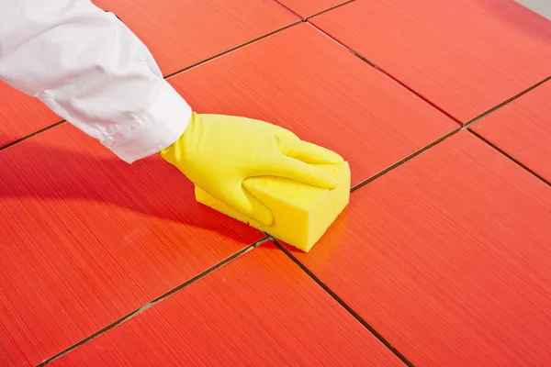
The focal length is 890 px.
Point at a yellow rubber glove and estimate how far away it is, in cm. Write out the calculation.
Position in the image: (244, 159)
Opposite edges: (163, 150), (342, 161)
Apparent size = sqrt((342 - 163)^2 + (161 - 150)^2) = 179 px
Real size ≈ 18.9 cm
Depth = focal length * real size / apparent size = 890 * 18.9 / 179 = 94.0 cm
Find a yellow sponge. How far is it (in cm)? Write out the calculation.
Position in the image: (292, 205)
Opposite edges: (198, 201), (347, 203)
Apparent size = sqrt((347 - 198)^2 + (203 - 201)^2) = 149 px
Real size ≈ 15.6 cm
Depth = focal length * real size / apparent size = 890 * 15.6 / 149 = 93.2 cm
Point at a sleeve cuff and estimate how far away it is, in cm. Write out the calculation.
Position in the image: (152, 127)
Opposite edges: (117, 155), (185, 101)
Apparent size = sqrt((185 - 117)^2 + (155 - 101)^2) = 87 px
Real size ≈ 9.0 cm
Depth = focal length * real size / apparent size = 890 * 9.0 / 87 = 92.1 cm
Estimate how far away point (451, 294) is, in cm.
91.8
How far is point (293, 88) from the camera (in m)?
1.148
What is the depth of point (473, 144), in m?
1.076
